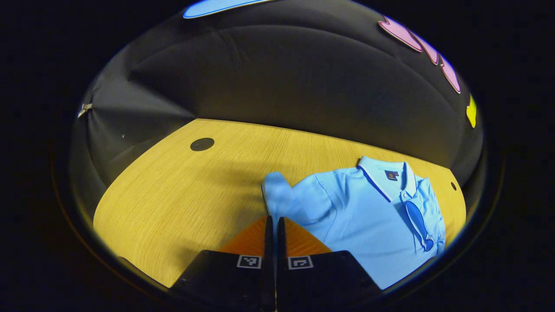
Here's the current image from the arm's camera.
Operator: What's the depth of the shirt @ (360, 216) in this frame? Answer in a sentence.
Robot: The distance from the camera to the shirt @ (360, 216) comes out to 15.5cm.
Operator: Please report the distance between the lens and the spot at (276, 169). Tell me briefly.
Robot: The spot at (276, 169) lies at roughly 20.6cm from the camera.
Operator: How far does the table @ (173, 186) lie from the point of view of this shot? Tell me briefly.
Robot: The table @ (173, 186) sits 15.1cm from the camera.
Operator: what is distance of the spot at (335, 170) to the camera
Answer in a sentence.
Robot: In this image, the depth of the spot at (335, 170) is roughly 22.5cm.
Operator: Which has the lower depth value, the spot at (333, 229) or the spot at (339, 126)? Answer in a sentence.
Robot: Of the two, the spot at (333, 229) and the spot at (339, 126), the one nearest the camera is the spot at (333, 229).
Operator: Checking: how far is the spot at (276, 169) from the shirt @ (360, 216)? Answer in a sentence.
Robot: The distance from the spot at (276, 169) to the shirt @ (360, 216) is 14.7cm.
